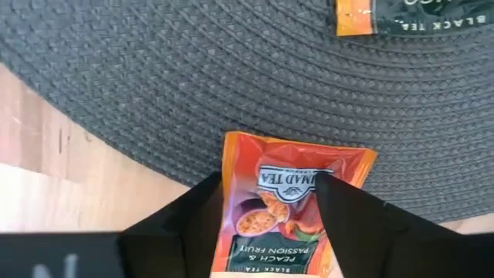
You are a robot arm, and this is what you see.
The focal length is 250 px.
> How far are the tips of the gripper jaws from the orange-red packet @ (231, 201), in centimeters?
2.0 cm
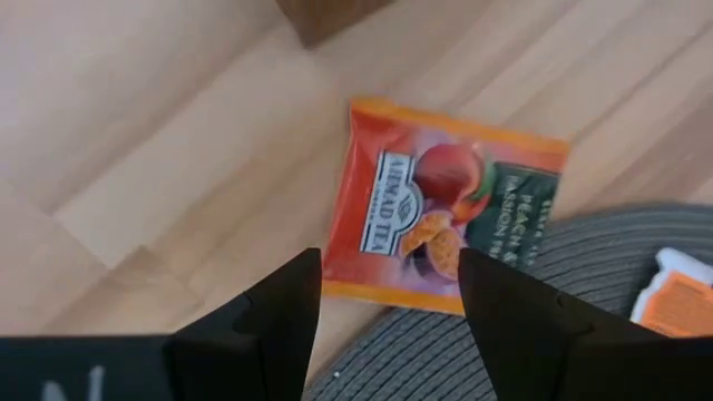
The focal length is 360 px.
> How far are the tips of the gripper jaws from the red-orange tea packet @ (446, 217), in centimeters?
2.6 cm
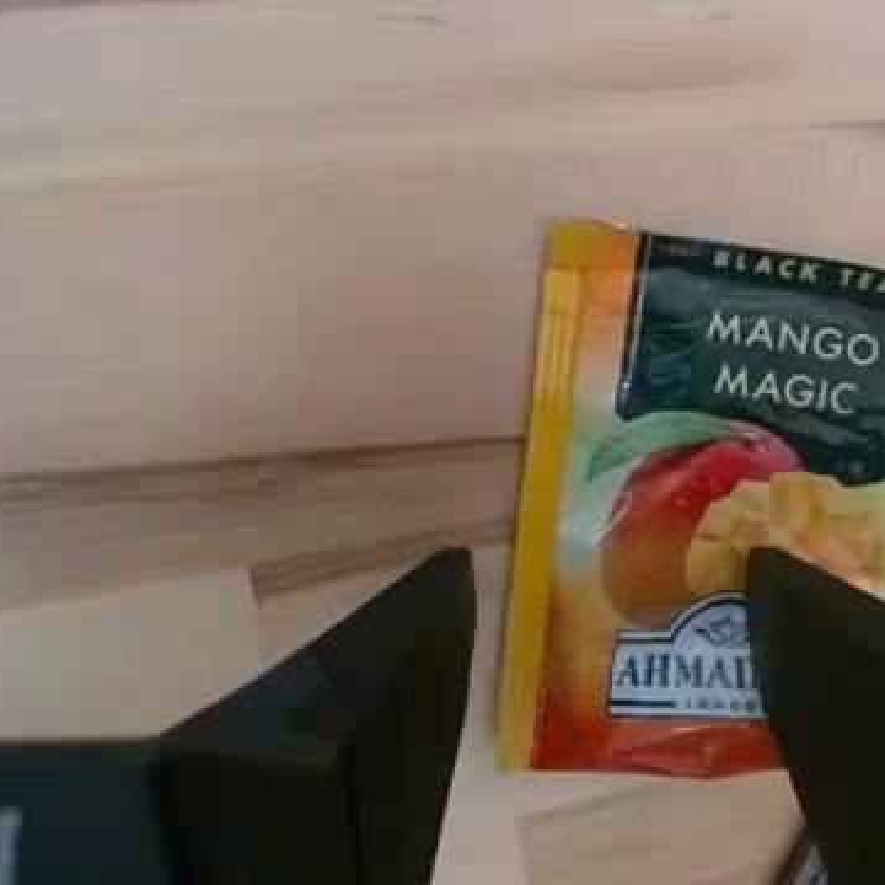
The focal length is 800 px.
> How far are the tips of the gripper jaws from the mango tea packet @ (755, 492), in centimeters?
2.3 cm
